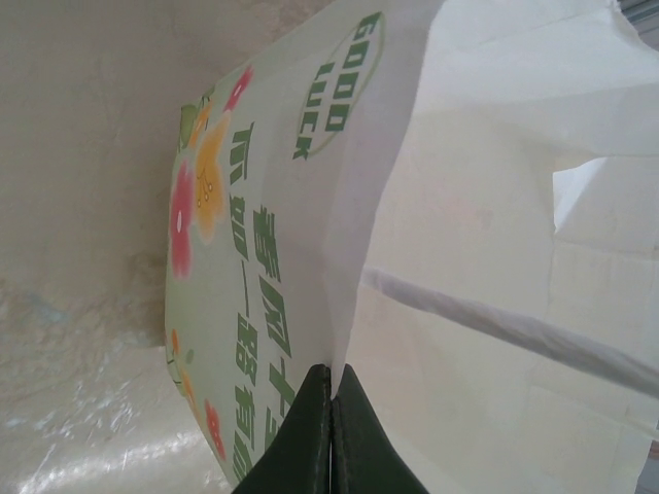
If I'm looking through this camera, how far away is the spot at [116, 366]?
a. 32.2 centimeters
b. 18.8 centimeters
a.

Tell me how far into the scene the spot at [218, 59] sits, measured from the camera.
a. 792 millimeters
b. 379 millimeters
b.

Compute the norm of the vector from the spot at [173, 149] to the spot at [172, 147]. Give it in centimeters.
0.2 centimeters.

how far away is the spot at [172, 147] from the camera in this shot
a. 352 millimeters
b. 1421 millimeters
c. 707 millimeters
a.

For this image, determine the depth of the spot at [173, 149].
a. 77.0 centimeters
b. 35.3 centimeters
b.

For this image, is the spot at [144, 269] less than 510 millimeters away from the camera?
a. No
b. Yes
b.

